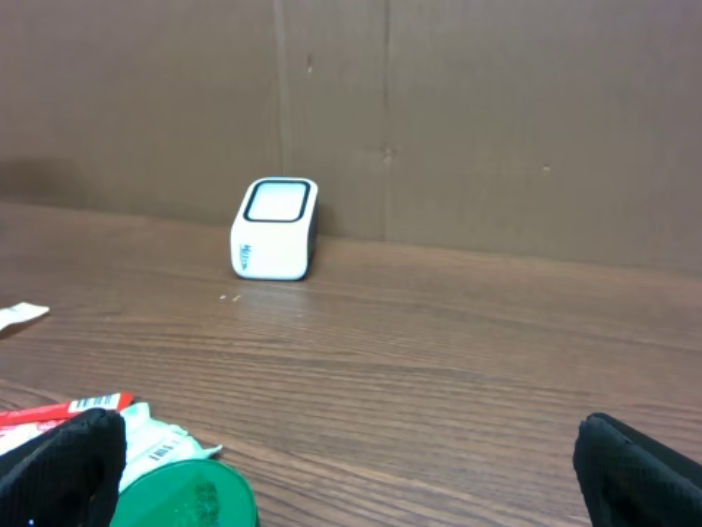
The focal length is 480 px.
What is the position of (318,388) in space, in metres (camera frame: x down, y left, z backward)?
(0.101, 0.027, -0.385)

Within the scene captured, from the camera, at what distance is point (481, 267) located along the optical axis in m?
0.580

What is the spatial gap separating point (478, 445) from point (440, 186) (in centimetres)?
35.6

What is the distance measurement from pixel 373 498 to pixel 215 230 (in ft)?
1.650

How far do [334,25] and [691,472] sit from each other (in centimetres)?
59.1

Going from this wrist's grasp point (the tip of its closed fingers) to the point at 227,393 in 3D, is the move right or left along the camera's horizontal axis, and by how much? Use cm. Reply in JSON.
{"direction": "left", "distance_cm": 9.9}

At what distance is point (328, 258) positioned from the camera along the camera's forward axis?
60.7cm

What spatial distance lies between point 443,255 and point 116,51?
0.545 meters

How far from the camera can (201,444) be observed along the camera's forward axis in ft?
1.093

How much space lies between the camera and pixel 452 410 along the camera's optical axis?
1.182 feet

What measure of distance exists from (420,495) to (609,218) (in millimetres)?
422

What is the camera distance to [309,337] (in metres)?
0.450

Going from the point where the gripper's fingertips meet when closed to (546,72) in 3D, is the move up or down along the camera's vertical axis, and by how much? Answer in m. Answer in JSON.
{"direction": "up", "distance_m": 0.243}

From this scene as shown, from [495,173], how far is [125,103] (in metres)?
0.546

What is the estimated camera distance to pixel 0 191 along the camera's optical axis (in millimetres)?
877

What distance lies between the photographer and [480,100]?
21.53 inches

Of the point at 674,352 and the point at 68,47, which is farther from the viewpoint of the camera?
the point at 68,47

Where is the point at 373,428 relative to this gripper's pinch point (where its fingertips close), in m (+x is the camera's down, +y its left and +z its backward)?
(0.085, -0.017, -0.249)

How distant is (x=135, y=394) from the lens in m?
0.380

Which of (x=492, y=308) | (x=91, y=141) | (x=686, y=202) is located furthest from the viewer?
(x=91, y=141)

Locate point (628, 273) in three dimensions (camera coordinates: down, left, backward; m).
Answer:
(0.011, -0.332, -0.564)

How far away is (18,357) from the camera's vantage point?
0.425m

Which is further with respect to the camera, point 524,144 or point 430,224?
point 430,224

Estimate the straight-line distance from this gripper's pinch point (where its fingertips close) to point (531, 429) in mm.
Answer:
291

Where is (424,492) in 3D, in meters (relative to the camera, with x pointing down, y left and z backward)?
(0.143, -0.046, -0.295)

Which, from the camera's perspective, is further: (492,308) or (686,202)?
(686,202)

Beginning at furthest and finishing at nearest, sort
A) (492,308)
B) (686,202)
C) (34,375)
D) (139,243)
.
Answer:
1. (139,243)
2. (686,202)
3. (492,308)
4. (34,375)
